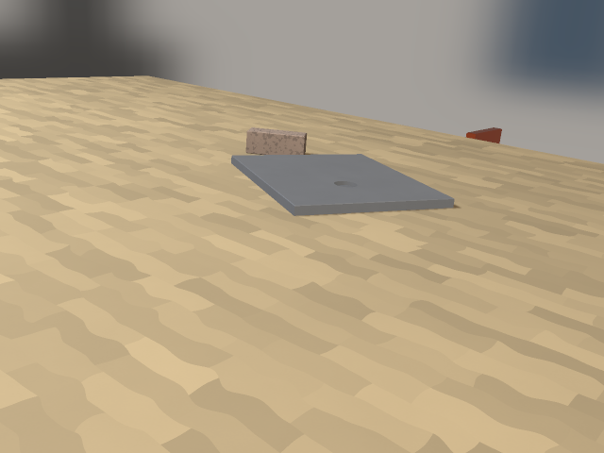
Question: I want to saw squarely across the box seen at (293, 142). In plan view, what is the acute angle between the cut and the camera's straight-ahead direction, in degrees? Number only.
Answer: 7

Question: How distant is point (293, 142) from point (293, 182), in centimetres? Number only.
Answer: 13.5

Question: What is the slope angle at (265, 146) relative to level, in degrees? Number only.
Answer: 90

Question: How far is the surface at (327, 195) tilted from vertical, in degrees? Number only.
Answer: 90

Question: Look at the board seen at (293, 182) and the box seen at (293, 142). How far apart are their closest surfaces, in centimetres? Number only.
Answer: 1.4

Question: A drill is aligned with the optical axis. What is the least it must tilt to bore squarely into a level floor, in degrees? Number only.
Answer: 71

